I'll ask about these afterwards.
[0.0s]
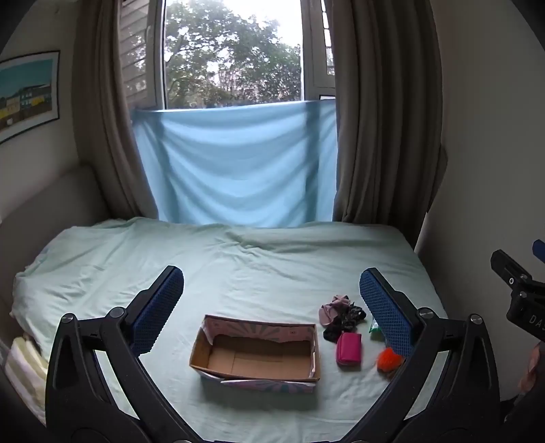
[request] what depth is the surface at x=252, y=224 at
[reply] From where the picture was taken, the surface at x=252, y=224 is about 131.2 centimeters away.
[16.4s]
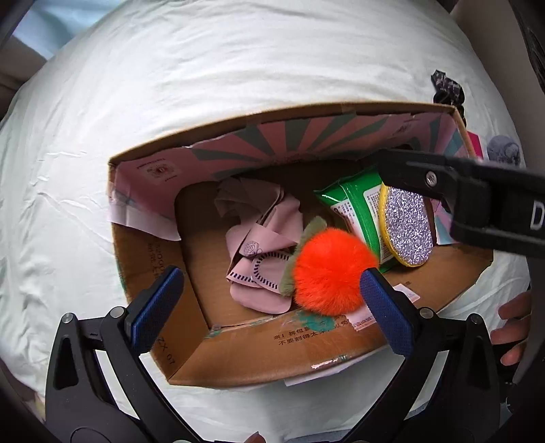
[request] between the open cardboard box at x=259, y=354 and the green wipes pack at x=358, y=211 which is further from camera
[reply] From the camera's viewpoint, the farther of the open cardboard box at x=259, y=354 and the green wipes pack at x=358, y=211 is the green wipes pack.
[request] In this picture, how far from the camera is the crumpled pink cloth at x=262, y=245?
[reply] Judging by eye, the crumpled pink cloth at x=262, y=245 is 16.7 centimeters from the camera.
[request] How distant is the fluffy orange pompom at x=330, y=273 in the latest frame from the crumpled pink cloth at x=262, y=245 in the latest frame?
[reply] Taking depth into account, the crumpled pink cloth at x=262, y=245 in the latest frame and the fluffy orange pompom at x=330, y=273 in the latest frame are 5.8 centimeters apart.
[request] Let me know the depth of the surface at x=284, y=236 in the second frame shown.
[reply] The distance from the camera to the surface at x=284, y=236 in the second frame shown is 17.2 centimeters.
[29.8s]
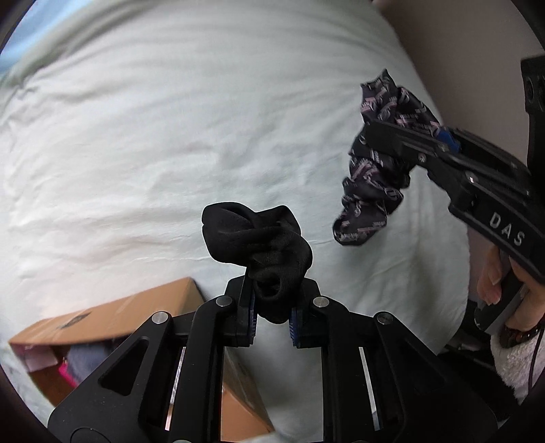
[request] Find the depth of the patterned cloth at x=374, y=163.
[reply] The estimated depth of the patterned cloth at x=374, y=163 from the camera is 9.9 centimeters.
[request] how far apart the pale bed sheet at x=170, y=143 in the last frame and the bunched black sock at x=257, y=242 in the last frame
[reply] A straight line from the pale bed sheet at x=170, y=143 in the last frame to the bunched black sock at x=257, y=242 in the last frame would be 14.2 centimeters long.
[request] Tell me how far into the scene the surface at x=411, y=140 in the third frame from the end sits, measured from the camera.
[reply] The distance from the camera to the surface at x=411, y=140 in the third frame from the end comes out to 80.5 centimeters.
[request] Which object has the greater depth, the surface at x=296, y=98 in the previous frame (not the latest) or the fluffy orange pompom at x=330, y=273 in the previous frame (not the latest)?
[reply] Measured from the camera, the farther of the surface at x=296, y=98 in the previous frame (not the latest) and the fluffy orange pompom at x=330, y=273 in the previous frame (not the latest) is the surface at x=296, y=98 in the previous frame (not the latest).
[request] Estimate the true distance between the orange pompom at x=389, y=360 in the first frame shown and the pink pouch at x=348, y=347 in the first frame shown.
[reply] Taking depth into account, the orange pompom at x=389, y=360 in the first frame shown and the pink pouch at x=348, y=347 in the first frame shown are 12.6 centimeters apart.
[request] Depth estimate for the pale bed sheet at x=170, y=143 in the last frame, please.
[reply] Seen from the camera, the pale bed sheet at x=170, y=143 in the last frame lies at a depth of 17.1 centimeters.
